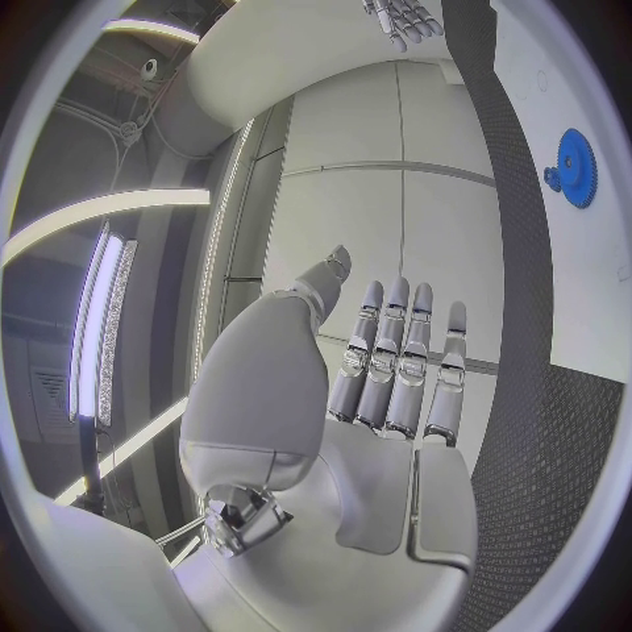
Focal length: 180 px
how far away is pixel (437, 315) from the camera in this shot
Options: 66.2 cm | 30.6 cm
66.2 cm
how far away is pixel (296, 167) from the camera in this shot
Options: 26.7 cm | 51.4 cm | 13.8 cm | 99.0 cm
99.0 cm
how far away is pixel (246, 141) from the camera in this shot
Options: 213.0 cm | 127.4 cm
127.4 cm
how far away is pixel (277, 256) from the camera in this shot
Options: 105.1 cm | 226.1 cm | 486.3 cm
105.1 cm
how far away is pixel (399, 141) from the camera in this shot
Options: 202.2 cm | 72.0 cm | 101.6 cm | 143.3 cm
72.0 cm
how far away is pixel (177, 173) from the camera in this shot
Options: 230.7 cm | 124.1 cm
124.1 cm
